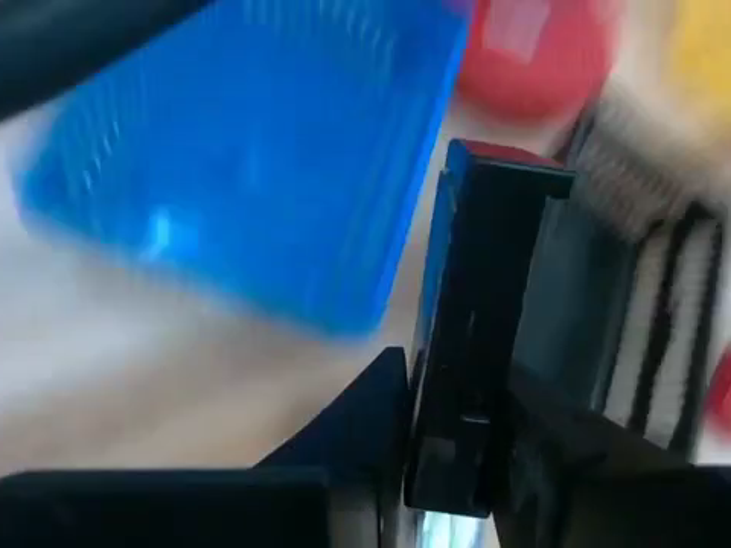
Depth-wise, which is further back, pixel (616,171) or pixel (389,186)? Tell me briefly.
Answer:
I think pixel (616,171).
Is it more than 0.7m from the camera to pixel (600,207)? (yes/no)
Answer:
No.
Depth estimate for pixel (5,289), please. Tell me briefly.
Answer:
Its depth is about 0.187m.
